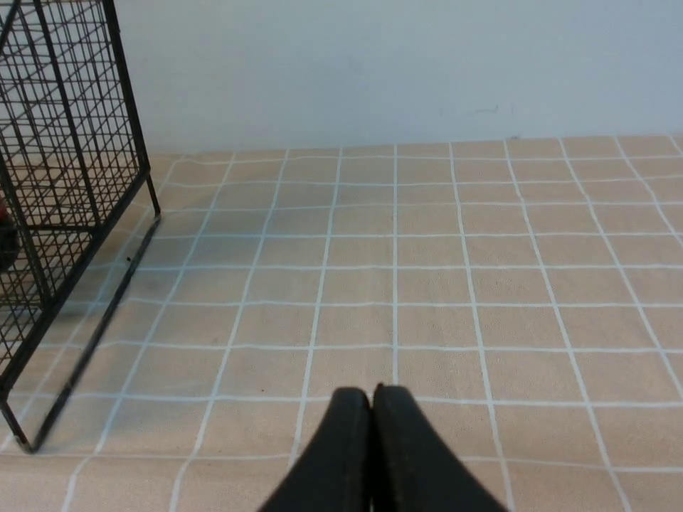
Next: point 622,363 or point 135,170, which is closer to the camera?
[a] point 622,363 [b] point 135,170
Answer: a
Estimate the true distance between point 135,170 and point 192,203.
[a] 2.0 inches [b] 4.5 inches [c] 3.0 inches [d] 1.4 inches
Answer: a
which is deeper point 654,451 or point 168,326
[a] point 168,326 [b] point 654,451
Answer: a
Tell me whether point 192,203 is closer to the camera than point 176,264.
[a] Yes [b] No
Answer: b
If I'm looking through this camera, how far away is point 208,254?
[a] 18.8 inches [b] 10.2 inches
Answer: a
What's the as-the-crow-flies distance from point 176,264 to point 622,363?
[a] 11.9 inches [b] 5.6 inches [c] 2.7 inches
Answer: a
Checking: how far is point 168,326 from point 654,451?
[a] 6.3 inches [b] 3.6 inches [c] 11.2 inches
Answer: c
